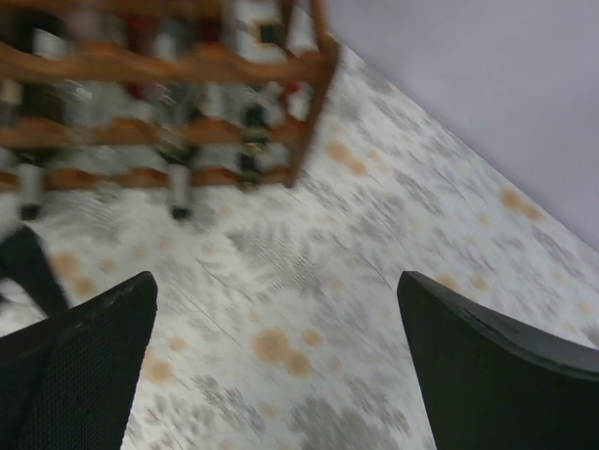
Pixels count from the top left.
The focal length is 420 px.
(1) What's the distance between point (479, 376) and point (346, 145)? I need it in centimetres.
Solution: 61.1
(2) please estimate depth for point (411, 306)
I need it in centimetres.
Solution: 14.0
(3) Camera distance of point (325, 86)? I need it in centimetres.
Solution: 42.5
(4) Compute the depth of point (201, 126) in camera coordinates. I need it in centimetres.
Solution: 47.8
(5) Checking: how far is point (277, 136) from point (325, 86)? I need it in centimetres.
Solution: 10.1
(6) Which is further into the scene, point (386, 360) or point (479, 376)?
Solution: point (386, 360)
(7) Tell me which of point (346, 145) and point (277, 136) sits nearer to the lens.
Solution: point (277, 136)
